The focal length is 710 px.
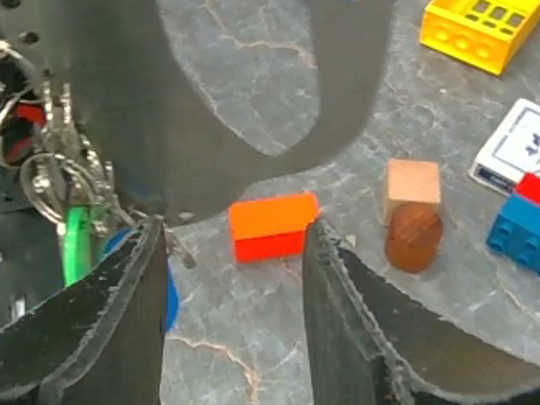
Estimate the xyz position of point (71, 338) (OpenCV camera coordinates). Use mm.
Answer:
(-24, 16, 86)

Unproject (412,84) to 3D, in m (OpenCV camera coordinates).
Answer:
(0.100, -0.084, 0.504)

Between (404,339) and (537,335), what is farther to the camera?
(537,335)

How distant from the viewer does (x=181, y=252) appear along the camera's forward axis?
1.377 ft

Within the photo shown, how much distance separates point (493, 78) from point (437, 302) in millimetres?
188

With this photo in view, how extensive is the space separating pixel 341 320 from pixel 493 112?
42.5cm

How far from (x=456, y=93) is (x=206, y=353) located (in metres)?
0.253

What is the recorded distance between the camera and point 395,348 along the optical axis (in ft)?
0.275

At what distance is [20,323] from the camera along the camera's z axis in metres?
0.092

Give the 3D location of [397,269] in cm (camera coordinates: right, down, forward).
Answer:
(7.3, 3.8, 41.7)

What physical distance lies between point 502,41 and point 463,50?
0.104 ft

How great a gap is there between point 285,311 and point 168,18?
0.868 feet

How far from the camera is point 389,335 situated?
0.088 m

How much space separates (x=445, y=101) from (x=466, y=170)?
60mm

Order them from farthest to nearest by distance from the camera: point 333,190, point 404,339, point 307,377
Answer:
point 333,190
point 307,377
point 404,339

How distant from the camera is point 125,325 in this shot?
0.097 metres

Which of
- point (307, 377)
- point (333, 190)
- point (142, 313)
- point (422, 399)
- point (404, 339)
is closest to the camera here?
point (422, 399)

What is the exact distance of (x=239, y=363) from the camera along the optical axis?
38.3 cm

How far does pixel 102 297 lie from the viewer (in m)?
0.100

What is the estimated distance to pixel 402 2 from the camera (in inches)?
21.91

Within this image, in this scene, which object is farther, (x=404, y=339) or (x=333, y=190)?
(x=333, y=190)

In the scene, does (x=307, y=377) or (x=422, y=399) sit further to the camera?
(x=307, y=377)

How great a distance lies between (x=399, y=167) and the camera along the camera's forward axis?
1.391 ft
